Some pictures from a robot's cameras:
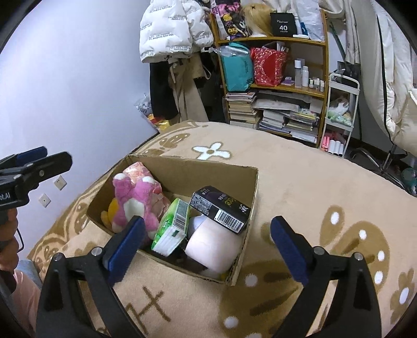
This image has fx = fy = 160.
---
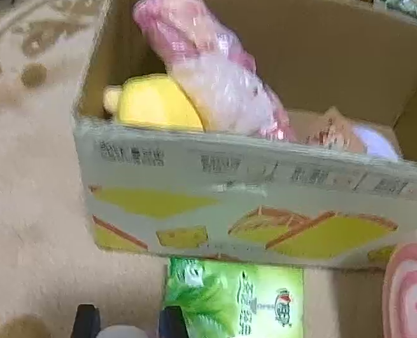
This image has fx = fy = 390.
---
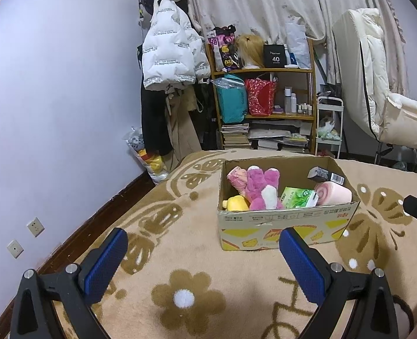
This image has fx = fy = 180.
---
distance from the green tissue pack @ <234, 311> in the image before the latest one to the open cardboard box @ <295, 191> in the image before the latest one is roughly 2.7 inches
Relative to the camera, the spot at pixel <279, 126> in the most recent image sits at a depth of 47.8 inches.
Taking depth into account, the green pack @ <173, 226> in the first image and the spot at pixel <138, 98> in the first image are 49.8 inches apart.
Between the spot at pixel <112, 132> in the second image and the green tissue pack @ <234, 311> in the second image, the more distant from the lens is the green tissue pack @ <234, 311> in the second image.
